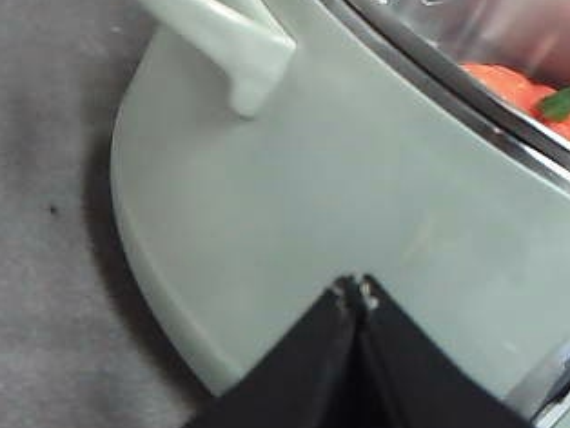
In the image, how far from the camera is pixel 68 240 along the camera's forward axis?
28.7 centimetres

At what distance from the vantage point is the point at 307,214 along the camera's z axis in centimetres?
21.0

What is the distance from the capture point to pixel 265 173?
0.710ft

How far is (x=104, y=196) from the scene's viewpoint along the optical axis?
30.9 centimetres

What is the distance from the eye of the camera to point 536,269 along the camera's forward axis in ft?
0.611

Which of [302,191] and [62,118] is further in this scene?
[62,118]

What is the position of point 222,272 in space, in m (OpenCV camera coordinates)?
(-0.017, 0.016, 0.232)

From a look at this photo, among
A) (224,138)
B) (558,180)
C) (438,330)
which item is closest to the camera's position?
(558,180)

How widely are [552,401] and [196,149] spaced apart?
11.4cm

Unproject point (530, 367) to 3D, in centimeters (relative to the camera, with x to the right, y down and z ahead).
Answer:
(5.9, 3.7, 19.8)

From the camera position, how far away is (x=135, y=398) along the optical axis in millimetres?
254

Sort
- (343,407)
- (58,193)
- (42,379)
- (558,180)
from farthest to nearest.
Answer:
(58,193) → (42,379) → (558,180) → (343,407)

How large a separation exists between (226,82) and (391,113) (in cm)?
5.3

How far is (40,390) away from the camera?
0.799 feet

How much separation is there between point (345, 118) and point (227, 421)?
0.119 metres

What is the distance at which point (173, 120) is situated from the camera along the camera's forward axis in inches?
9.59

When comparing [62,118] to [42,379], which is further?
[62,118]

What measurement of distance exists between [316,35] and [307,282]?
0.209 ft

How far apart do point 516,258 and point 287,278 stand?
6.1 cm

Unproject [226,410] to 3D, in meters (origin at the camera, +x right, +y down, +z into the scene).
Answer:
(-0.006, 0.021, 0.092)

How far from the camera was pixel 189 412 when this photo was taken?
0.846ft

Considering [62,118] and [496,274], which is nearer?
[496,274]

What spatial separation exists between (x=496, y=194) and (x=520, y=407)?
55mm
